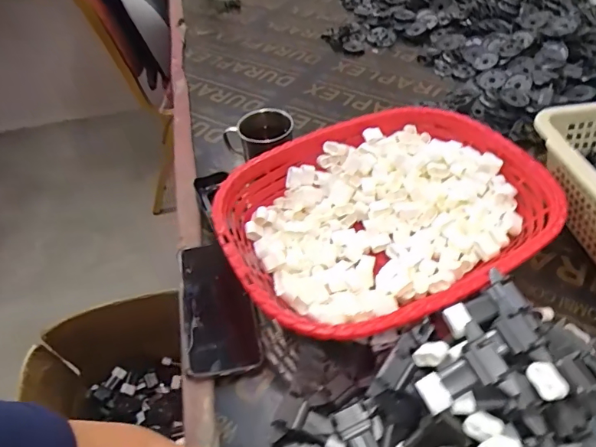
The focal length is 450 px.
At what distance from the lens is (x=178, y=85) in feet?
2.810

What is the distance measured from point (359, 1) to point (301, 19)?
140mm

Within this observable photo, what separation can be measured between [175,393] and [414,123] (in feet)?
2.124

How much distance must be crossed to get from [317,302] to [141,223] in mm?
1375

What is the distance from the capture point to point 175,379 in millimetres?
874

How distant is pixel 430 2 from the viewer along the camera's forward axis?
0.949 meters

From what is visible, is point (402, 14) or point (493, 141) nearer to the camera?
point (493, 141)

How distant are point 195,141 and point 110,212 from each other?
1.177m

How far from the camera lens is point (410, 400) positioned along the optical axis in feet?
1.248

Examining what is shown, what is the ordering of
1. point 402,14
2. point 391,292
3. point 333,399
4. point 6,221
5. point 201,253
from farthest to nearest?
point 6,221, point 402,14, point 201,253, point 391,292, point 333,399

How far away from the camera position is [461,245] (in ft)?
1.658

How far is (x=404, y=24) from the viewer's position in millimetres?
924

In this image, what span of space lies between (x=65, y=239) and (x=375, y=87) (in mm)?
1312

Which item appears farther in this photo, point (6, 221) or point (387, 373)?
point (6, 221)

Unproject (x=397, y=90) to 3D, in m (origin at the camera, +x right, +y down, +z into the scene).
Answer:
(0.174, -0.231, 0.791)

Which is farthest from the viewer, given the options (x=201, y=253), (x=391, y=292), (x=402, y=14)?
(x=402, y=14)

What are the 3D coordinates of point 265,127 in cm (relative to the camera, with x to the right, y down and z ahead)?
(-4.7, -13.8, 65.2)

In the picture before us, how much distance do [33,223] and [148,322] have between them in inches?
46.82

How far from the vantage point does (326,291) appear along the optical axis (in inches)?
18.85

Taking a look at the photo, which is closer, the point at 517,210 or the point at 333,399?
the point at 333,399

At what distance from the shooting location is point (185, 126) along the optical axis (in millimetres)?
776

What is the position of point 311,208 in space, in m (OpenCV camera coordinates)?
(0.016, -0.018, 0.548)

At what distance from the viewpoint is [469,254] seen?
1.650 feet
